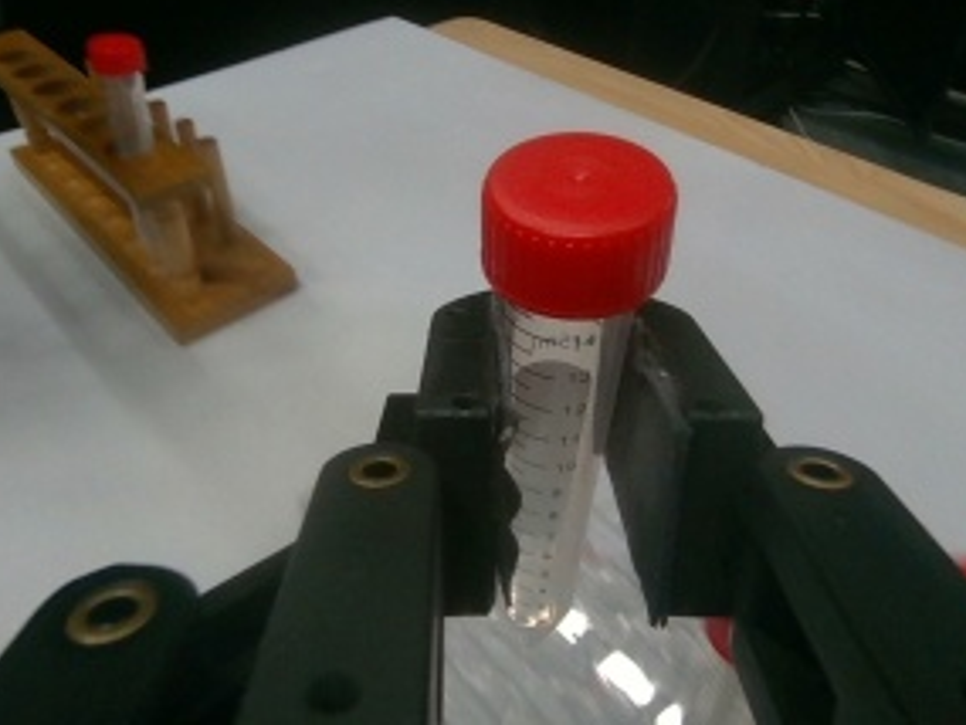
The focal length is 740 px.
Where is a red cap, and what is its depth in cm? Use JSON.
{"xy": [581, 198], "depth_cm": 7.6}
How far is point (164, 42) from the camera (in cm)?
117.5
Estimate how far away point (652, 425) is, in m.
0.080
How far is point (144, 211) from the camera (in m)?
0.307
